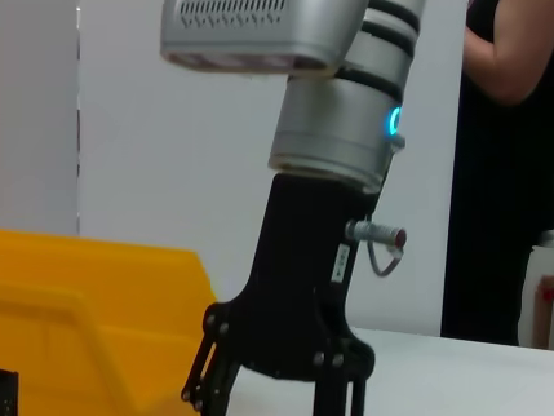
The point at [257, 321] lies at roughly 36 centimeters from the camera.
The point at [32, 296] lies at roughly 41 centimeters from the camera.
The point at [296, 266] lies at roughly 36 centimeters from the camera.
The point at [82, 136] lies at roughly 87 centimeters from the camera.
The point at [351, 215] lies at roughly 36 centimeters from the camera.
